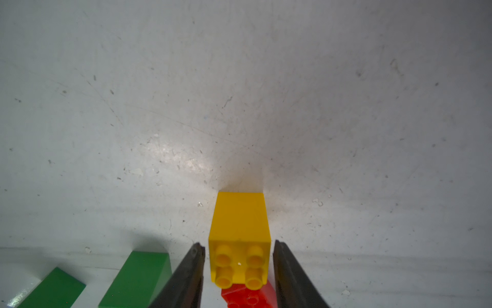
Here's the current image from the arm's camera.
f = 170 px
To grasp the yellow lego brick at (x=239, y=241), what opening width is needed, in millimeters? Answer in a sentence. From the image, the width of the yellow lego brick at (x=239, y=241) is estimated at 32 millimeters.
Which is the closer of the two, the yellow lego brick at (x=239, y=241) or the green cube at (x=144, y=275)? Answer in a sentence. From the camera's viewpoint, the closer of the yellow lego brick at (x=239, y=241) and the green cube at (x=144, y=275) is the yellow lego brick.
